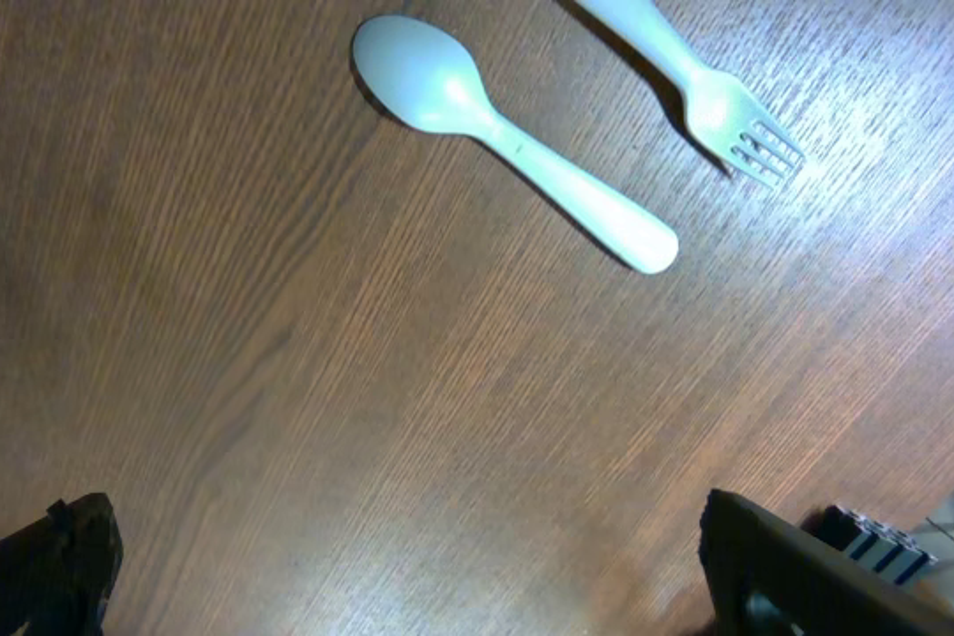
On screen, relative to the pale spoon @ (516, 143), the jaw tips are lower.
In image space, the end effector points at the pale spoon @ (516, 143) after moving up.
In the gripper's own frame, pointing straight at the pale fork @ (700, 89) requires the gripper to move up.
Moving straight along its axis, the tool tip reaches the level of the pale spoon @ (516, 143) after 0.162 meters.
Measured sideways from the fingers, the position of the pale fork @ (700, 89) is 0.116 meters to the right.
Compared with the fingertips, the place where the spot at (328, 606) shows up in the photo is lower.
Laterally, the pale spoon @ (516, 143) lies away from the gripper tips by 0.046 meters to the right.
